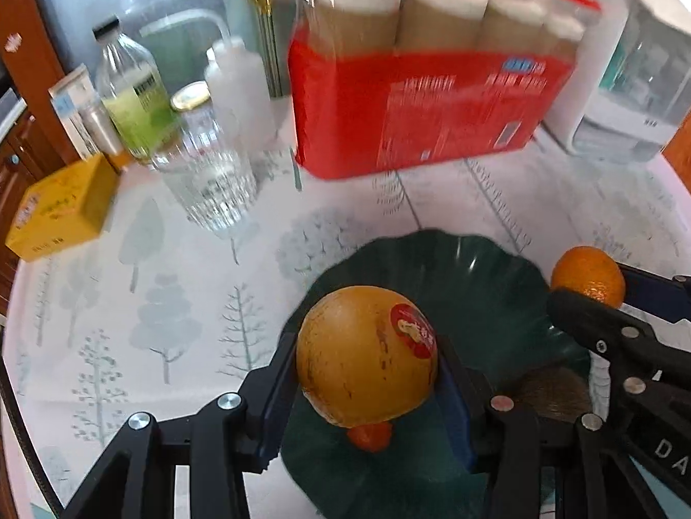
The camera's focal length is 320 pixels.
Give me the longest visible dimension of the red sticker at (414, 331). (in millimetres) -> close to 21 millimetres
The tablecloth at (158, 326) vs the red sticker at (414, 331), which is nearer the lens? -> Should be the red sticker.
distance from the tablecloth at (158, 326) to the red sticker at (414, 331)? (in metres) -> 0.233 metres or so.
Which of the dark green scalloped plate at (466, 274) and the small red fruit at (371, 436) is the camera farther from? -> The dark green scalloped plate is further.
